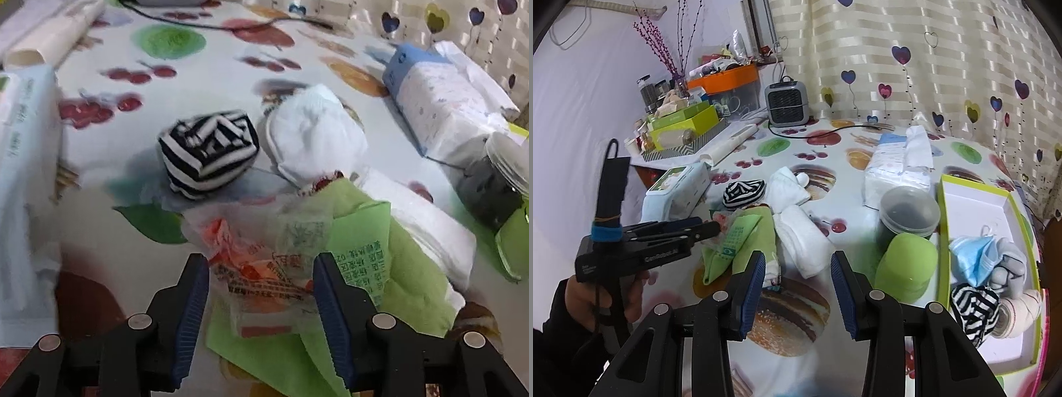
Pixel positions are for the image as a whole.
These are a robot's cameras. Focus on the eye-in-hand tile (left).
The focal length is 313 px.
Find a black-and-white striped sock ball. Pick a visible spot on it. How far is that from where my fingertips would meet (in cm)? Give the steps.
Where the fingertips would meet: pixel (258, 262), depth ≈ 13.1 cm
Black-and-white striped sock ball: pixel (208, 151), depth ≈ 17.2 cm
Forward = object depth - fingertip depth = 17.2 - 13.1 = 4.1 cm
Right of the fingertips ≈ -2.8 cm
Down from the fingertips ≈ -5.1 cm
Distance = √(forward² + right² + down²) = √(4.1² + (-2.8)² + (-5.1)²) = 7.1 cm
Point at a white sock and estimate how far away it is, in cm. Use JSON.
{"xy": [313, 136], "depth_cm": 19.2}
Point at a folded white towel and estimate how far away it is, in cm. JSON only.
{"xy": [427, 226], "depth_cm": 17.3}
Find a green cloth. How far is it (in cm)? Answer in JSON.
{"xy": [391, 292], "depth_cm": 13.1}
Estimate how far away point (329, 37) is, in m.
0.429
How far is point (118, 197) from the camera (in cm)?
16.8
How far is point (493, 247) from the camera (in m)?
0.206
